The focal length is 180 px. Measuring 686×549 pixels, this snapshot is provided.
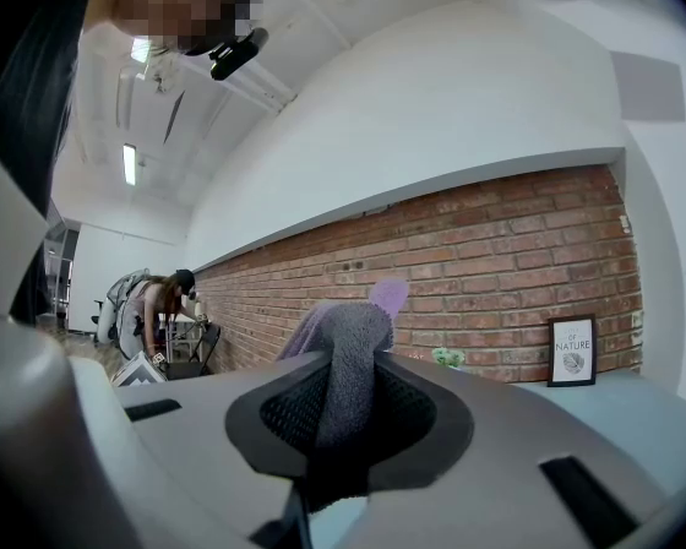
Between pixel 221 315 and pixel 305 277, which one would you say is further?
pixel 221 315

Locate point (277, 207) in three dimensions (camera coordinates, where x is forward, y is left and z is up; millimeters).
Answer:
(1061, 405, 405)

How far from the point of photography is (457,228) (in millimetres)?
571

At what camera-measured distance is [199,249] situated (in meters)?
2.410

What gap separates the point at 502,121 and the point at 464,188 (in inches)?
10.69

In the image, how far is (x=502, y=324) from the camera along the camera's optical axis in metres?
0.456

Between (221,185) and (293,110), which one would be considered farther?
(221,185)

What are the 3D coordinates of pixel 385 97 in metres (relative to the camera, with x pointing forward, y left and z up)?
(0.660, -0.196, 0.858)

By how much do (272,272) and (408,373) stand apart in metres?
1.279

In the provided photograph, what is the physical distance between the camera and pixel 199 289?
2701mm

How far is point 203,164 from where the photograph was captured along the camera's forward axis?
94.03 inches

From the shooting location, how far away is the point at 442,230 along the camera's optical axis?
1.984ft

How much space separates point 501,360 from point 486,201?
535 mm

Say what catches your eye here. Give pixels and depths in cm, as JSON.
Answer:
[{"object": "cloth", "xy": [349, 367], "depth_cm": 8.9}]

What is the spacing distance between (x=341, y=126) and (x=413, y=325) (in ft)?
3.363

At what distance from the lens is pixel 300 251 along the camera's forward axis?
1078 millimetres

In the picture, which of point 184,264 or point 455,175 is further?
point 184,264

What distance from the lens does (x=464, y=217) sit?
1.827 feet
